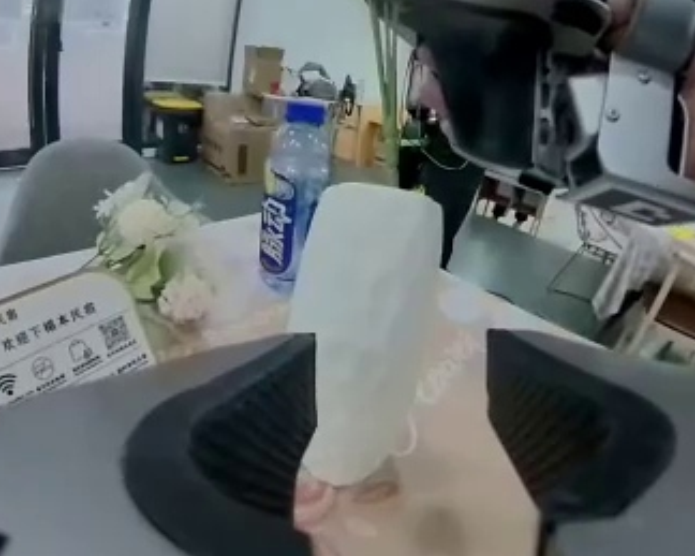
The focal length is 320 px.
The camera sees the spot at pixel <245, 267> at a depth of 0.417 m.
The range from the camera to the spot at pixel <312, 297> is 0.145 m.
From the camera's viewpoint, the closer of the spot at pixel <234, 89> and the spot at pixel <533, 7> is the spot at pixel <533, 7>.
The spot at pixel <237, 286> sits 0.384 m from the camera.
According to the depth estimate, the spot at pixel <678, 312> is 0.882 m from the camera.
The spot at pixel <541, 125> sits 0.122 m from the camera.
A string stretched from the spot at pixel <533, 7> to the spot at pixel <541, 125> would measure 0.056 m.
